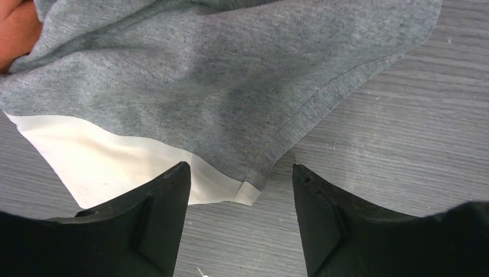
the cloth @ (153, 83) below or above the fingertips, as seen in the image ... above
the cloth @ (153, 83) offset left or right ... 3.7 cm to the left
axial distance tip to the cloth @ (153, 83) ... 0.6 cm
